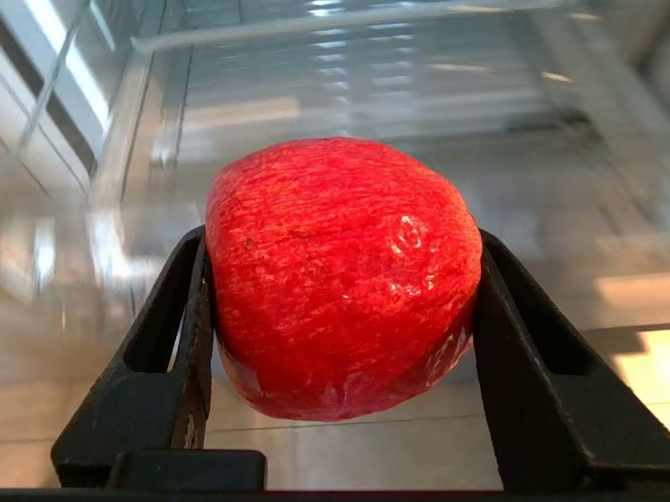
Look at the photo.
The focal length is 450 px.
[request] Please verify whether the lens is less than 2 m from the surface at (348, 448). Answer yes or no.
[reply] yes
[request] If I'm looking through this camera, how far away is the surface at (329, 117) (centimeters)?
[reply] ~47.9 cm
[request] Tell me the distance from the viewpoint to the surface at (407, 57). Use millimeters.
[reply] ~489 mm
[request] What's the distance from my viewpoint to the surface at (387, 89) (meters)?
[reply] ~0.483 m
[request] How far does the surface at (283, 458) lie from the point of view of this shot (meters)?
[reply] ~1.049 m
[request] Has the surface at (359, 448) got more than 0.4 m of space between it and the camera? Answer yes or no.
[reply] yes
